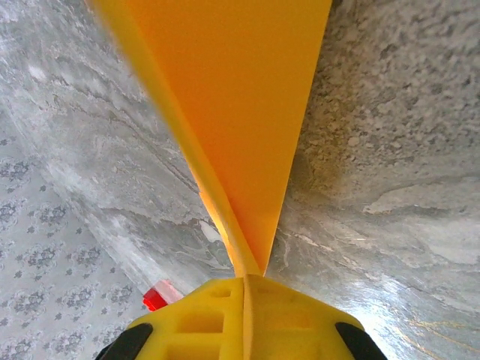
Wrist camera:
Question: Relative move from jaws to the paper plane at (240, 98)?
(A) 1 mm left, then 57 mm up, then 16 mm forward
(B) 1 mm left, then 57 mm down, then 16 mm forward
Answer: A

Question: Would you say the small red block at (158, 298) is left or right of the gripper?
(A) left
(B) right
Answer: A

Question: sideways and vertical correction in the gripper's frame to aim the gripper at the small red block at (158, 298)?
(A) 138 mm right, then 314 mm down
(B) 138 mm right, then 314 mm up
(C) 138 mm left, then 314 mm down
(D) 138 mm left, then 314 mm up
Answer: C

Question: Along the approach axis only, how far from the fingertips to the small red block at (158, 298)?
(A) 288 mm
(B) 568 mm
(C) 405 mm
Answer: A

